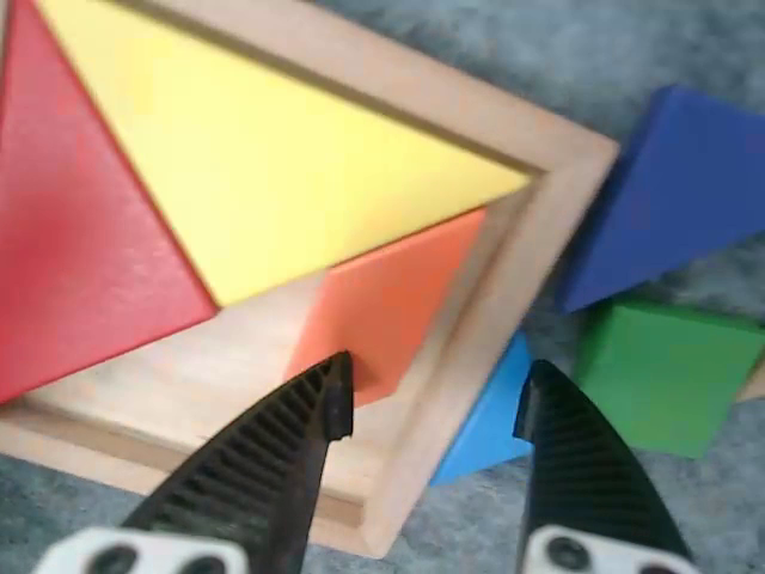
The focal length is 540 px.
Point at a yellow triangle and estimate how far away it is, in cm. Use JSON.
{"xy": [277, 179], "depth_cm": 11.1}
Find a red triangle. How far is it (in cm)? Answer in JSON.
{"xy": [97, 278], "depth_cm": 12.0}
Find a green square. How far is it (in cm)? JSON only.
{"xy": [662, 370], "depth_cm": 12.8}
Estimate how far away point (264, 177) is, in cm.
11.0
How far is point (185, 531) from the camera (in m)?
0.078
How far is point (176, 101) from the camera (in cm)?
10.6
